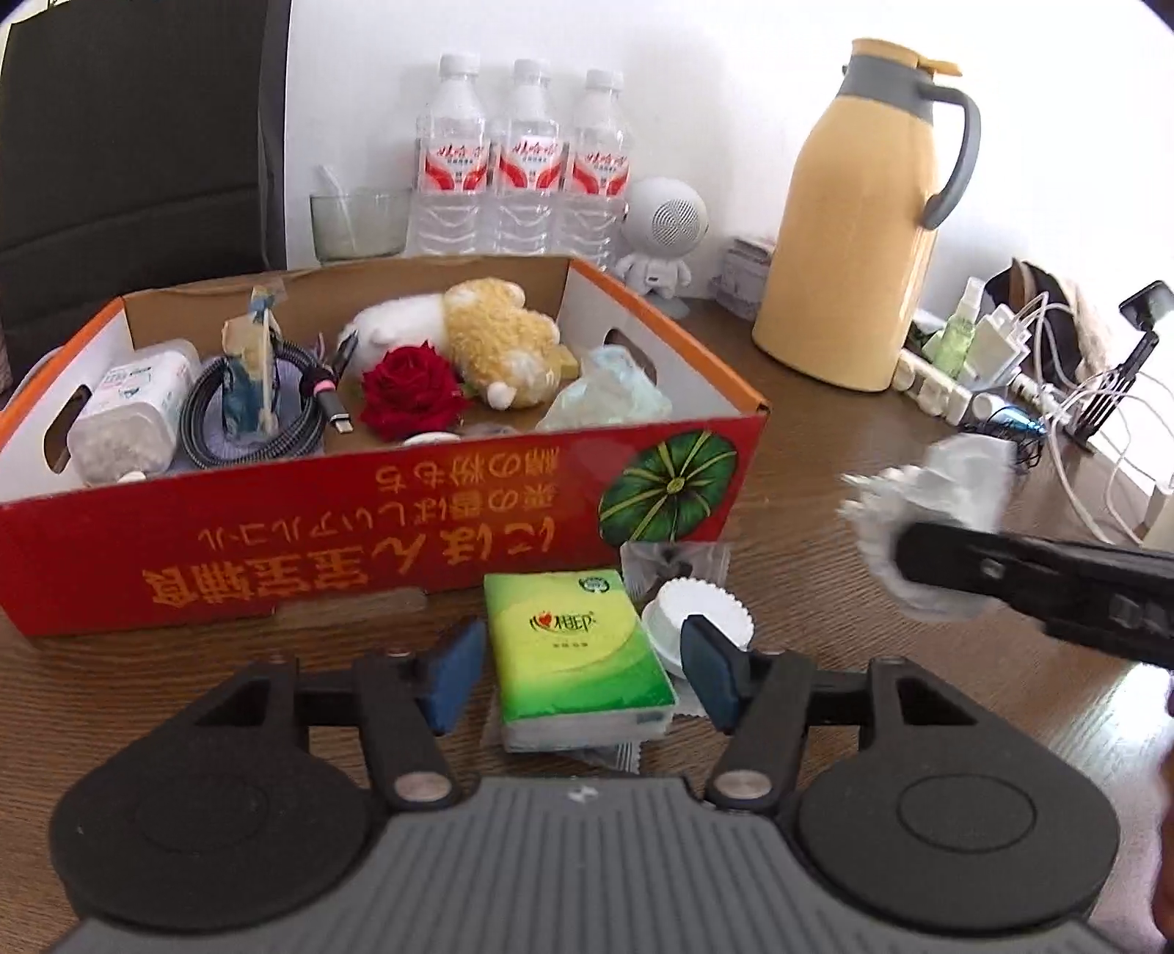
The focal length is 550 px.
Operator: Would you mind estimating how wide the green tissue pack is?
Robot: around 42 millimeters
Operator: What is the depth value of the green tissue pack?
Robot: around 143 millimeters
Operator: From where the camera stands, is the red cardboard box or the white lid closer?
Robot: the red cardboard box
